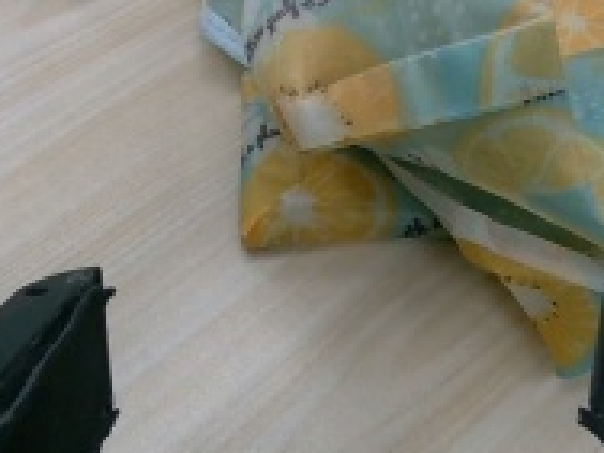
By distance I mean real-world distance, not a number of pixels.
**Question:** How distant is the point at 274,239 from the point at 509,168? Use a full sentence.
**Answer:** The 3D distance between the point at 509,168 and the point at 274,239 comes to 2.9 in.

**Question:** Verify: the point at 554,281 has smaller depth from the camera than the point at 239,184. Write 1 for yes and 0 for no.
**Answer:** 1

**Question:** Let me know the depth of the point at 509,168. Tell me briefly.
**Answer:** The camera depth at the point at 509,168 is 5.7 in.

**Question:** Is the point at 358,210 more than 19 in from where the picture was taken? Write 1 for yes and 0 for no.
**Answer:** 0

